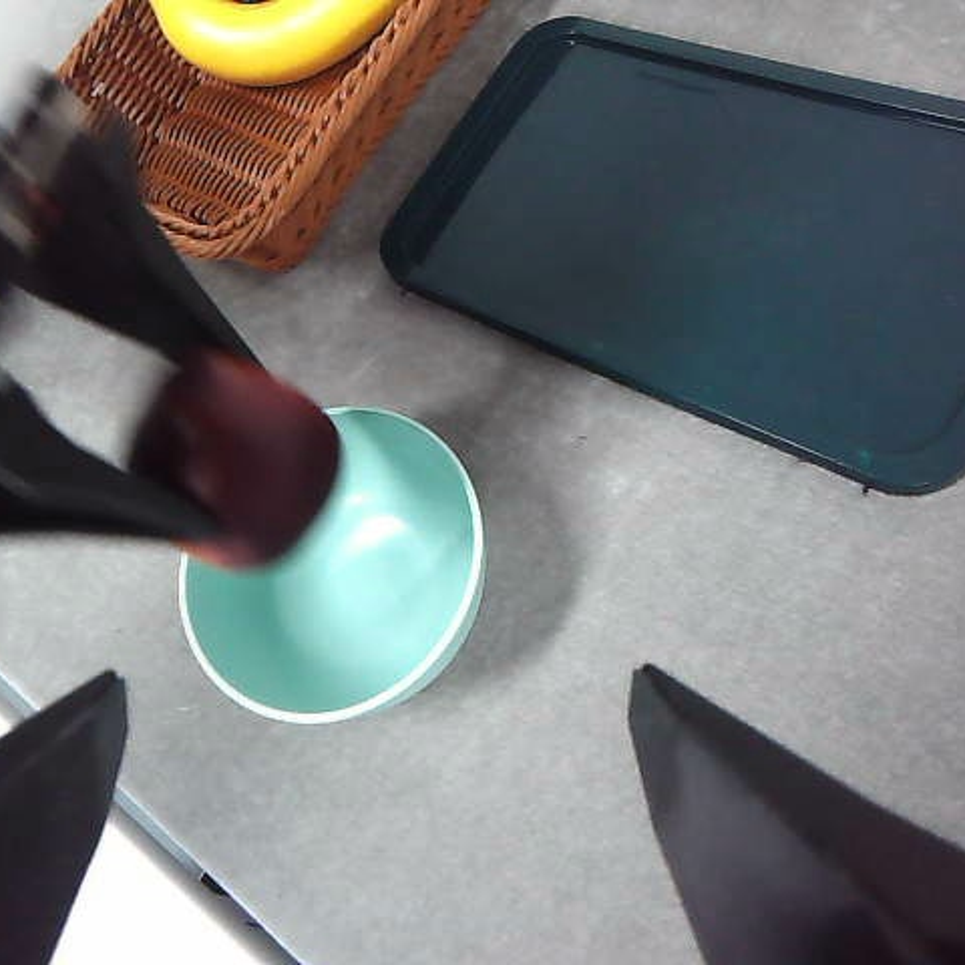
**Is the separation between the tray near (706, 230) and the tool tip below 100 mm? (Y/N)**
N.

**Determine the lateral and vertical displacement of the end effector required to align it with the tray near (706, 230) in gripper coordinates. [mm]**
Aligning the claw with the tray near (706, 230) in the tool frame takes 139 mm right and 31 mm up.

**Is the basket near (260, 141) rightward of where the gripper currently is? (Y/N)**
N.

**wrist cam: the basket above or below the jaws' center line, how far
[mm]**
The tool-frame vertical offset from the gripper line to the basket comes out to 65 mm up.

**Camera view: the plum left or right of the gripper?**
Relative to my fingers, the plum is on my left.

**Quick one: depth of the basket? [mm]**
From the lens, the basket is about 499 mm away.

